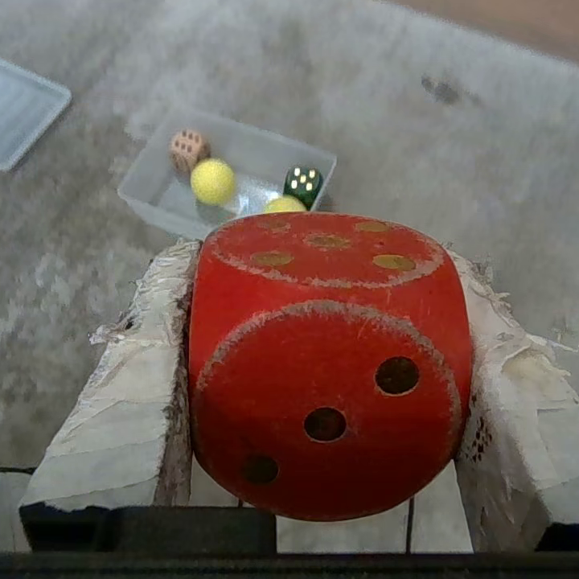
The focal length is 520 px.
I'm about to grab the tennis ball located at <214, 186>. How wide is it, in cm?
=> 6.2 centimeters
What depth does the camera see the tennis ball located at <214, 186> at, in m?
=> 0.741 meters
